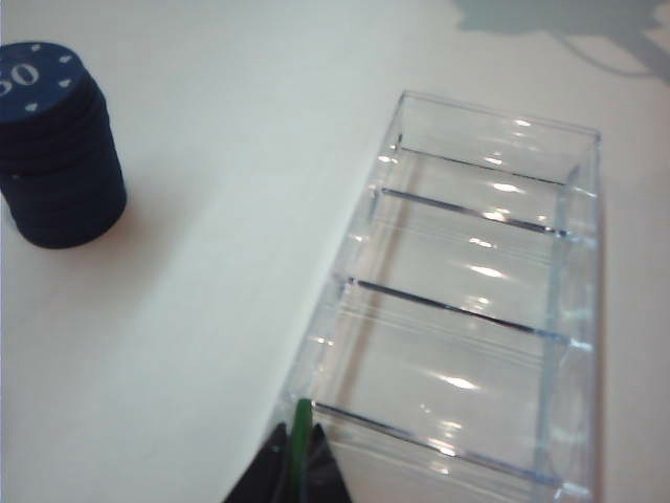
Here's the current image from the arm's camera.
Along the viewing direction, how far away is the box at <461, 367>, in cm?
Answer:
around 15.3 centimetres
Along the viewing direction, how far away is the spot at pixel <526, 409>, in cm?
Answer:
around 14.6 centimetres
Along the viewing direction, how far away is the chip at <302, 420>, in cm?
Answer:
around 10.0 centimetres
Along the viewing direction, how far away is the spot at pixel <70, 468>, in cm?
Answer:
around 13.2 centimetres
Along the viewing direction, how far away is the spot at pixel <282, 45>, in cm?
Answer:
around 25.0 centimetres
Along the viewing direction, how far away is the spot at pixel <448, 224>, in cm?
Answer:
around 18.6 centimetres
